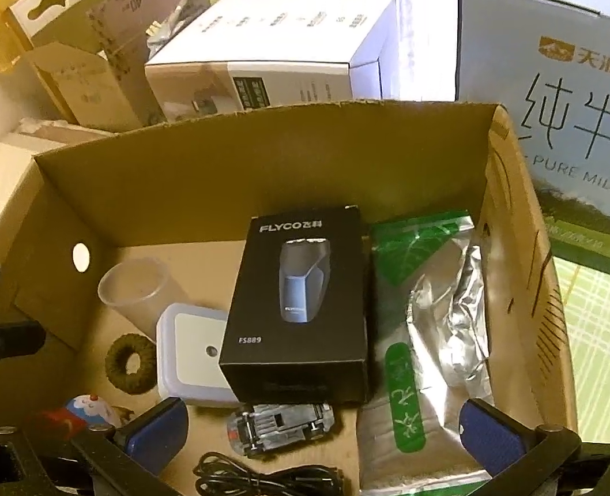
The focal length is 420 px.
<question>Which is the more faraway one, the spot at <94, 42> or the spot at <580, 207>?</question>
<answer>The spot at <94, 42></answer>
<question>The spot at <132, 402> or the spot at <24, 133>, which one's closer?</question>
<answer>The spot at <132, 402></answer>
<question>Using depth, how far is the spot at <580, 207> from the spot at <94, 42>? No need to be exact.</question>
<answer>1024 mm</answer>
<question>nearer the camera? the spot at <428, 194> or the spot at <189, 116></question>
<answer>The spot at <428, 194></answer>
